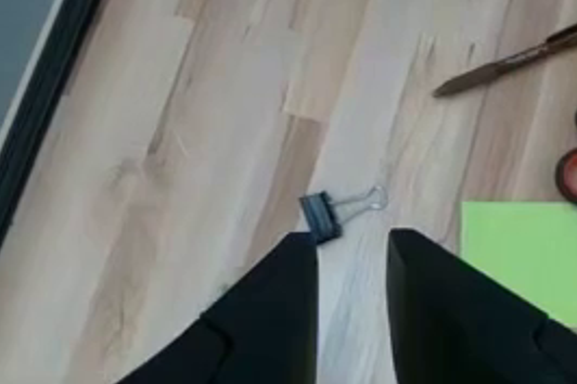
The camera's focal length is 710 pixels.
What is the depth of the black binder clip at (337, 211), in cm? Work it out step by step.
True size: about 5.5 cm
Edge pixels: (306, 222), (385, 196)
Apparent size = sqrt((385 - 306)^2 + (222 - 196)^2) = 83 px
Depth = focal length * true size / apparent size = 710 * 5.5 / 83 = 47.0 cm
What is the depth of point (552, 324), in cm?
7.3
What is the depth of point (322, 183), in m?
0.487
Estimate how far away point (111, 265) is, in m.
0.517
